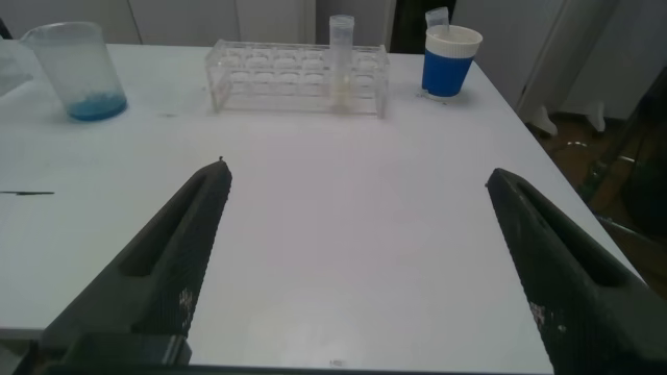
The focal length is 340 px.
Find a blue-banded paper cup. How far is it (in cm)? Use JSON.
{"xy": [450, 48], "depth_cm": 45.7}
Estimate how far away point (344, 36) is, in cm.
42.6
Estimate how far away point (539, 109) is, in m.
1.707
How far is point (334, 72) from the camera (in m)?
0.452
